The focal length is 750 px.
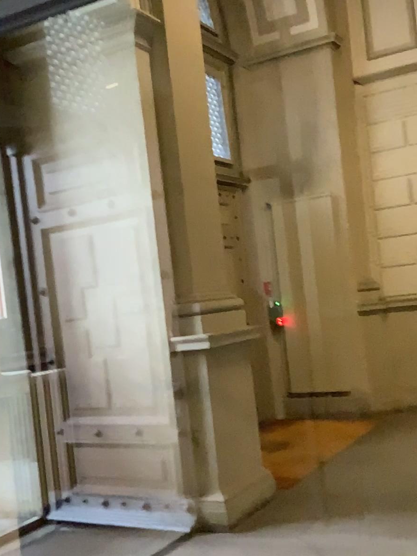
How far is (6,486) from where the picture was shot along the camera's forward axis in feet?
10.9

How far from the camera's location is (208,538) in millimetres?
4736

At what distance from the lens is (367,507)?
4.94m

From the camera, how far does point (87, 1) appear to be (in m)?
1.79

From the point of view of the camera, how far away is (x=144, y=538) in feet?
15.7
